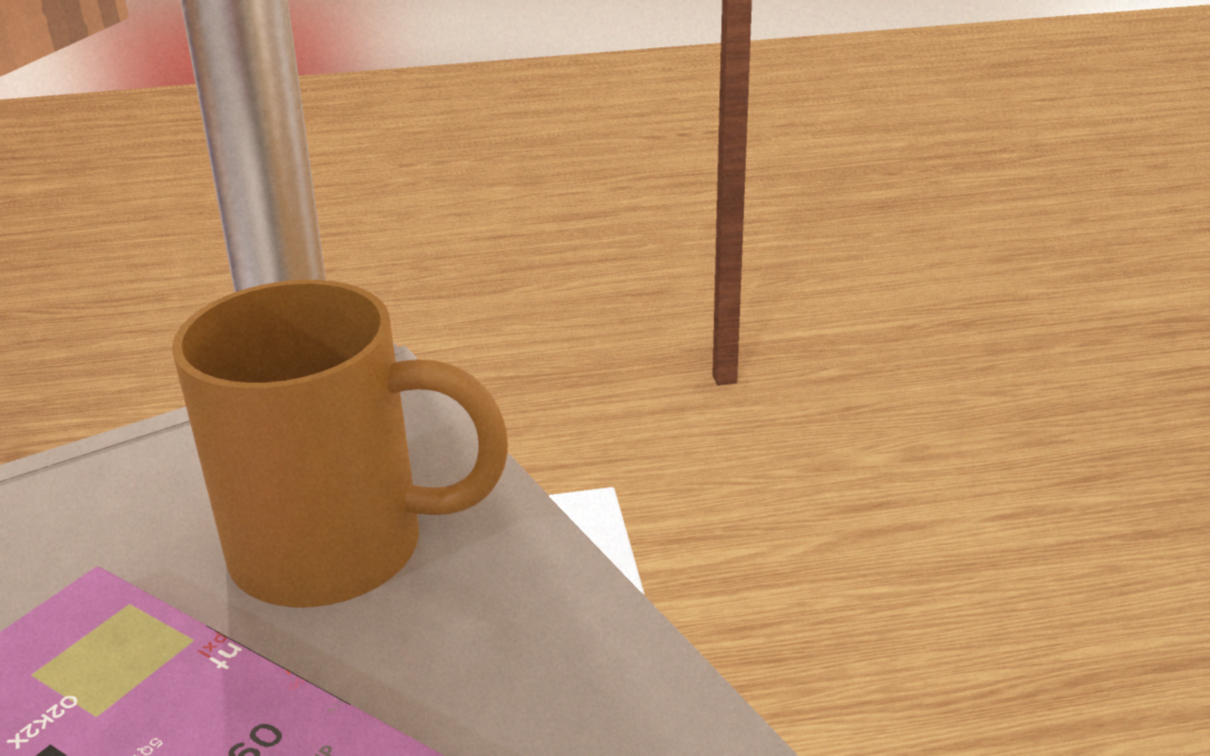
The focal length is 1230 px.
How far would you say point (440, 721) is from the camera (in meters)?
0.37

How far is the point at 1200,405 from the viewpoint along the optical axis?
9.590 feet

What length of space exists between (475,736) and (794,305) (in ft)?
10.10

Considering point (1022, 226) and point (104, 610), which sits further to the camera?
point (1022, 226)

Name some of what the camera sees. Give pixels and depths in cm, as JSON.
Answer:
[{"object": "mug", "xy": [317, 438], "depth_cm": 38.4}]

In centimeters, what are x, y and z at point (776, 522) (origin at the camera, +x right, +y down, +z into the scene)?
(36.4, 30.5, 260.1)

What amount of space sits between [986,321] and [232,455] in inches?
122.56

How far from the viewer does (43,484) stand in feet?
1.58

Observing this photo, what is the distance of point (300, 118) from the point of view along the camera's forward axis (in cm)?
64.5

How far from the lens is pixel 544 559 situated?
436mm

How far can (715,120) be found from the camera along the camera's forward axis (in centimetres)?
456.7

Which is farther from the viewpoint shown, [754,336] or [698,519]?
[754,336]

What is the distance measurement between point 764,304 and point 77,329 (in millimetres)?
1889

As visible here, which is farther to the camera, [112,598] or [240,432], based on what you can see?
[112,598]

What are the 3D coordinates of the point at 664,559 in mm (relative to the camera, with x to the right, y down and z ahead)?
(121, 372, 2509)

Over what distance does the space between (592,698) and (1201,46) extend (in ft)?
18.28

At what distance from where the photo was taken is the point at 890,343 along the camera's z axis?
3199 mm

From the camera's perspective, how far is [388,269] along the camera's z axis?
362.2 centimetres
